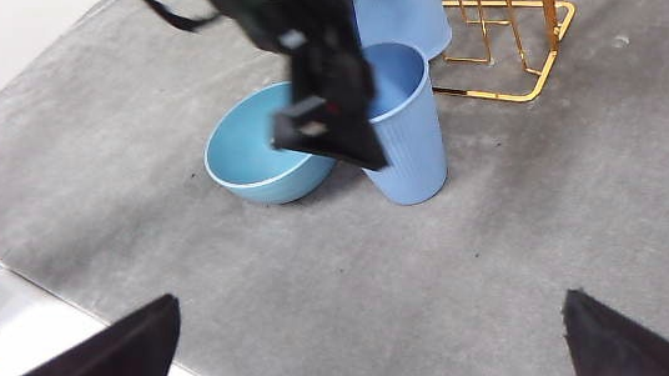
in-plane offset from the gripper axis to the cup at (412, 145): 1 inch to the right; 2 inches down
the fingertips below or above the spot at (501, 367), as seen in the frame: above
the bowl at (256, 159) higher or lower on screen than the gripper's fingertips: higher
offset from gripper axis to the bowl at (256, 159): 4 inches to the left; 4 inches down
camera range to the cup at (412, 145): 15 inches
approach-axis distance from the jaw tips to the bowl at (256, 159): 15 inches
